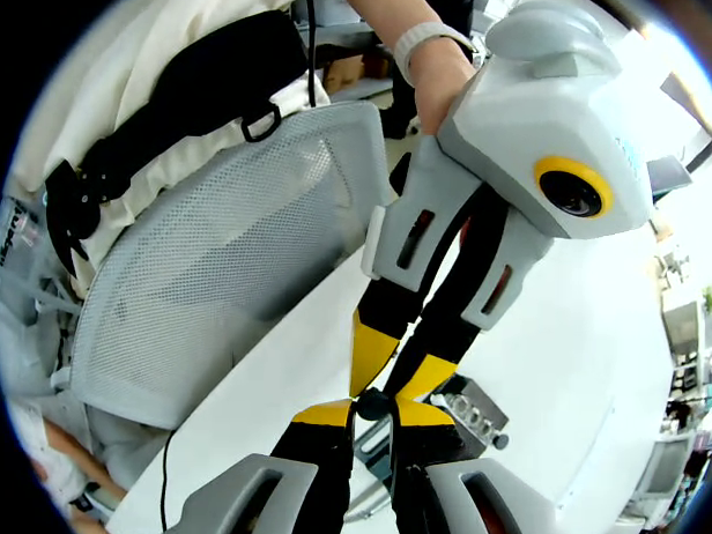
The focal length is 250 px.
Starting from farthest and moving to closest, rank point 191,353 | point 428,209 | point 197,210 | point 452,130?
point 191,353 → point 197,210 → point 428,209 → point 452,130

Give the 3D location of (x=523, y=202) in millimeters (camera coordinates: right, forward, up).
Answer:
(69, 82, 28)

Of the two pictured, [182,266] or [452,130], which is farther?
[182,266]

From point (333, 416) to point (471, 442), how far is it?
211mm

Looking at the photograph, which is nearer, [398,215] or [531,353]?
[398,215]

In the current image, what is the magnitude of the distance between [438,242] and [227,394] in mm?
280

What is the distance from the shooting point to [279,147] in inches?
8.20

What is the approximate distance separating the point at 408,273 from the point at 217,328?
0.822 feet

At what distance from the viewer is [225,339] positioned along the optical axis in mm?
264

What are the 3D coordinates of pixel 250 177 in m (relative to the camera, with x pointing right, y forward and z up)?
(-0.101, 0.209, 0.087)

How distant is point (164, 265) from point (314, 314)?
0.175 meters

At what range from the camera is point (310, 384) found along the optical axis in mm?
246

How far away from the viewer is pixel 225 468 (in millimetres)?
194

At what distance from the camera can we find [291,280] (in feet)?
0.999

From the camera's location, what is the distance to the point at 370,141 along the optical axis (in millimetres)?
247

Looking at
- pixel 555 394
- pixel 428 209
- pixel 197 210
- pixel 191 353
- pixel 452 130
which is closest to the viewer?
pixel 452 130

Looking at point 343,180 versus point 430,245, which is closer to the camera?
point 430,245

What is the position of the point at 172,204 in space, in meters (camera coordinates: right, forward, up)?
(-0.162, 0.168, 0.058)

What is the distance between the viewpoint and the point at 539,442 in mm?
218

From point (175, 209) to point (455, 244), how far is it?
1.094 ft

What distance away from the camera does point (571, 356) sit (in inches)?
10.55

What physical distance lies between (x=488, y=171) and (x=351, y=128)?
19.1 centimetres

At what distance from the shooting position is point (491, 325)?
0.108 m
